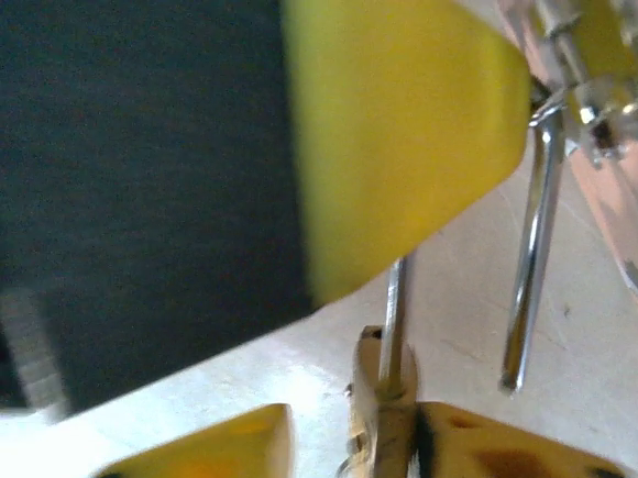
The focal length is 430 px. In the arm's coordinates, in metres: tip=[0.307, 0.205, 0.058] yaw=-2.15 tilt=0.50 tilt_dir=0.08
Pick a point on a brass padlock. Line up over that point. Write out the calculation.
Brass padlock: at (382, 422)
Going straight down, the gripper lands at: (353, 428)
Offset right in the image: about 0.011 m
Offset up in the image: about 0.009 m
Image right, in the arm's axes = (cos(yaw), sin(yaw)) = (cos(-2.15), sin(-2.15)) = (-0.547, -0.837)
Image up, in the arm's axes = (-sin(yaw), cos(yaw)) = (0.837, -0.547)
Move = offset right * image right + offset up * image up = 0.011 * (-0.547, -0.837) + 0.009 * (0.837, -0.547) = (0.002, -0.014) m
Target = tip + move = (0.307, 0.205) + (0.002, -0.014) = (0.309, 0.191) m
Length of the move = sqrt(0.002^2 + (-0.014)^2) = 0.014 m
Lined up before moving (within 0.02 m)? 0.014 < 0.02, so yes
